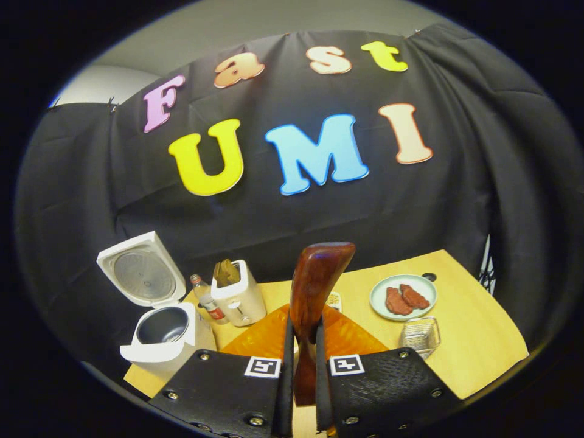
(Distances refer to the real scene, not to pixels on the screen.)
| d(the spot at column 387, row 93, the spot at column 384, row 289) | 0.850 m |
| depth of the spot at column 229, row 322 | 0.549 m |
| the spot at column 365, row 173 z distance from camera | 0.695 m |
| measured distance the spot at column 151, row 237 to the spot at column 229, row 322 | 0.402 m |
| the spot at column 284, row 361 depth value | 0.065 m |
